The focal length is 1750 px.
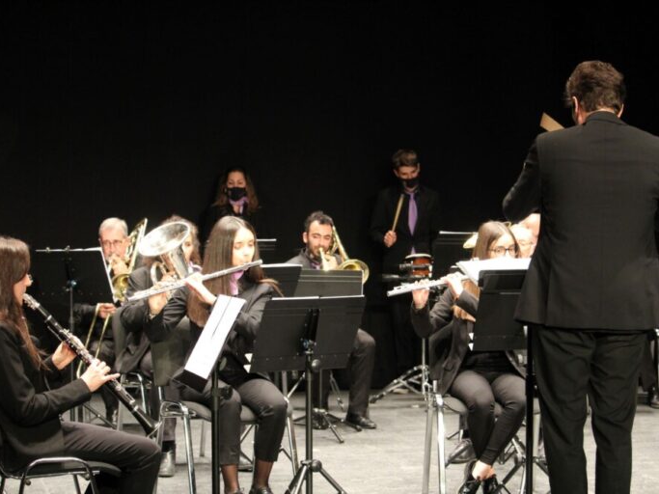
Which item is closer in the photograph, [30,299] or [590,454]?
[30,299]

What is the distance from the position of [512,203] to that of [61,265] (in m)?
5.06

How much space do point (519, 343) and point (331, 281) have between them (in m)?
3.28

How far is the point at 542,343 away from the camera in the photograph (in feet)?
18.5

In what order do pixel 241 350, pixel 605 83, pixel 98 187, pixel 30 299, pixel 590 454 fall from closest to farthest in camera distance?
pixel 605 83, pixel 30 299, pixel 241 350, pixel 590 454, pixel 98 187

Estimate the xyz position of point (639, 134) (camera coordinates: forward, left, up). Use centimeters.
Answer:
(558, -99, 36)

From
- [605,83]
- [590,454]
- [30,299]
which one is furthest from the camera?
[590,454]

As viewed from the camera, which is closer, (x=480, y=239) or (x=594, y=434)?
(x=594, y=434)

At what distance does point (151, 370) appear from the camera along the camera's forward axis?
31.1 ft

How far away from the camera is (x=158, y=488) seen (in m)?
8.60

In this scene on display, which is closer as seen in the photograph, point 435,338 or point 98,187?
point 435,338

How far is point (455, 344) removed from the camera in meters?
8.11

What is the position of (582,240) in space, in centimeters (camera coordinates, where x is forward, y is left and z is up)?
(553, -80, 2)

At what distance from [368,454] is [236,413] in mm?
2350

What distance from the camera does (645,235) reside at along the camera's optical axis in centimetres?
559

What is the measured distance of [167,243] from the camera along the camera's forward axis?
8093 mm

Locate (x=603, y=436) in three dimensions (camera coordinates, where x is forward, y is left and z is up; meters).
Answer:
(5.62, -0.88, -0.61)

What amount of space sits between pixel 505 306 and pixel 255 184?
7156 millimetres

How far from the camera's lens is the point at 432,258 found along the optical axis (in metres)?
12.1

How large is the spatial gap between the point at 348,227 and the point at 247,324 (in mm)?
6732

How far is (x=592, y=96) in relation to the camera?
5616 millimetres

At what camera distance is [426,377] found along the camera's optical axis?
43.2 ft

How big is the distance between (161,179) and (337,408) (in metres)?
2.43
